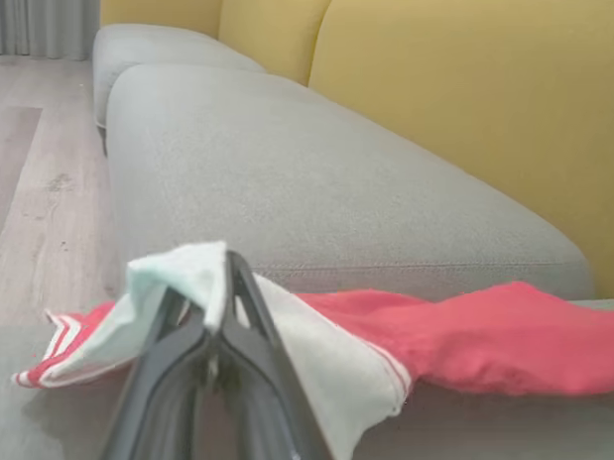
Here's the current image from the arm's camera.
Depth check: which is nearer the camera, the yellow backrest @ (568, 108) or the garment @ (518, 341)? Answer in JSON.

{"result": "garment"}

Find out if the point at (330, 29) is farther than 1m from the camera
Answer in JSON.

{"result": true}

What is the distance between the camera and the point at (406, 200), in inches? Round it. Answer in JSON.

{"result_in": 25}

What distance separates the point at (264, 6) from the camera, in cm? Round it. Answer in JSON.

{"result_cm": 192}

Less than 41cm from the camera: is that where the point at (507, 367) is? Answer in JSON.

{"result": true}

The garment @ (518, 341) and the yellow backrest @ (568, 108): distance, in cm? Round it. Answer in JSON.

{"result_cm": 64}

